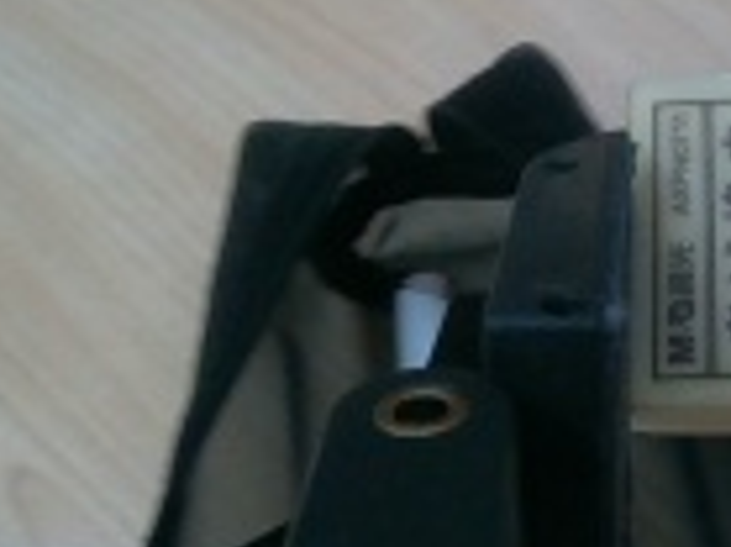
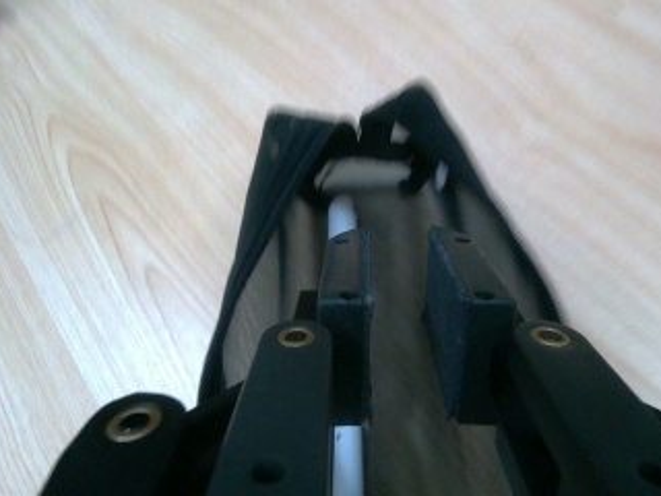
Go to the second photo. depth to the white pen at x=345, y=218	20 centimeters
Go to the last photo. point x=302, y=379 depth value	6 centimeters
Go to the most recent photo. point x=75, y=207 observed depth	23 centimeters
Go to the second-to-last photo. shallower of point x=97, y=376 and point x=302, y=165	point x=302, y=165
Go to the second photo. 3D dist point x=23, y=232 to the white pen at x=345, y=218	16 centimeters
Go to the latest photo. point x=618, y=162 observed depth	20 centimeters
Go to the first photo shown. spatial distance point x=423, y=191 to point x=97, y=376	9 centimeters
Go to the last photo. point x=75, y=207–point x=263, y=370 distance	21 centimeters
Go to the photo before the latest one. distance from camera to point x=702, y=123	12 centimeters
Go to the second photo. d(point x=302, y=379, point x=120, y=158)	22 centimeters
